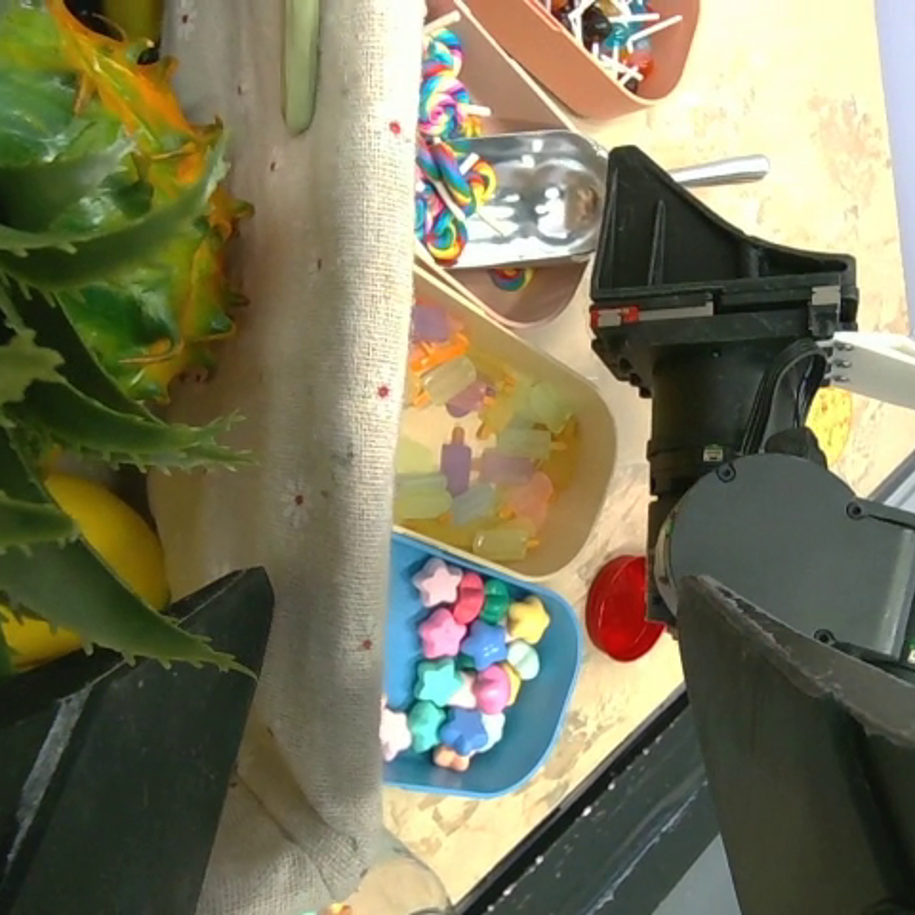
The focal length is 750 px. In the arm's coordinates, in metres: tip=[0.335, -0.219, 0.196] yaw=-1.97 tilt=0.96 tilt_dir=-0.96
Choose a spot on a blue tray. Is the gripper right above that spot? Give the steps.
Blue tray: at (502, 771)
Where the gripper would land: (212, 498)
Offset right in the image ≈ 0.134 m
Offset up in the image ≈ -0.145 m
Image right, in the arm's axes = (cos(yaw), sin(yaw)) = (cos(-1.97), sin(-1.97)) = (-0.389, -0.921)
Image up, in the arm's axes = (-sin(yaw), cos(yaw)) = (0.921, -0.389)
Move = offset right × image right + offset up × image up = 0.134 × (-0.389, -0.921) + (-0.145) × (0.921, -0.389) = (-0.186, -0.067) m
Target = tip + move = (0.335, -0.219) + (-0.186, -0.067) = (0.149, -0.286) m
Distance to move = √((-0.186)² + (-0.067)²) = 0.198 m
Lined up (within 0.02 m)? 0.198 ≥ 0.02, so no
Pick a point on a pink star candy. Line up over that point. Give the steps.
Pink star candy: at (443, 633)
Where the gripper would land: (212, 498)
Offset right in the image ≈ 0.104 m
Offset up in the image ≈ -0.071 m
Image right, in the arm's axes = (cos(yaw), sin(yaw)) = (cos(-1.97), sin(-1.97)) = (-0.389, -0.921)
Image up, in the arm's axes = (-sin(yaw), cos(yaw)) = (0.921, -0.389)
Move = offset right × image right + offset up × image up = 0.104 × (-0.389, -0.921) + (-0.071) × (0.921, -0.389) = (-0.106, -0.068) m
Target = tip + move = (0.335, -0.219) + (-0.106, -0.068) = (0.229, -0.287) m
Distance to move = √((-0.106)² + (-0.068)²) = 0.126 m
Already lined up (within 0.02 m)? 0.126 ≥ 0.02, so no
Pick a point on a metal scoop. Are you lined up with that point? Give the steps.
Metal scoop: at (540, 220)
Where the gripper would land: (212, 498)
Offset right in the image ≈ 0.137 m
Offset up in the image ≈ 0.120 m
Image right, in the arm's axes = (cos(yaw), sin(yaw)) = (cos(-1.97), sin(-1.97)) = (-0.389, -0.921)
Image up, in the arm's axes = (-sin(yaw), cos(yaw)) = (0.921, -0.389)
Move = offset right × image right + offset up × image up = 0.137 × (-0.389, -0.921) + 0.120 × (0.921, -0.389) = (0.057, -0.173) m
Target = tip + move = (0.335, -0.219) + (0.057, -0.173) = (0.392, -0.392) m
Distance to move = √(0.057² + (-0.173)²) = 0.182 m
Lined up (within 0.02 m)? 0.182 ≥ 0.02, so no
